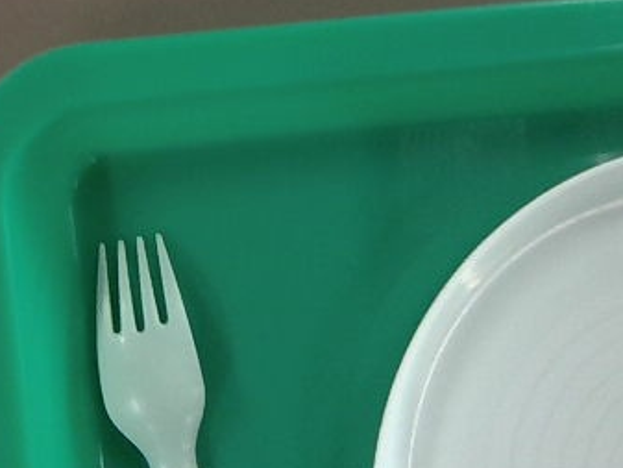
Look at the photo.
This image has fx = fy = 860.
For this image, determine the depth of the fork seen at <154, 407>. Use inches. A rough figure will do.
9 in
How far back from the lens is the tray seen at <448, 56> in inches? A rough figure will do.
8 in
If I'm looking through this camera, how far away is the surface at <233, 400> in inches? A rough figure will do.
9 in
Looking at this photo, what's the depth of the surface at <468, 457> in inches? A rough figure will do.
9 in
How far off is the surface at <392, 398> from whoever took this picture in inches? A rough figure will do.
9 in
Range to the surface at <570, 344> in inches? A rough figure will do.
9 in
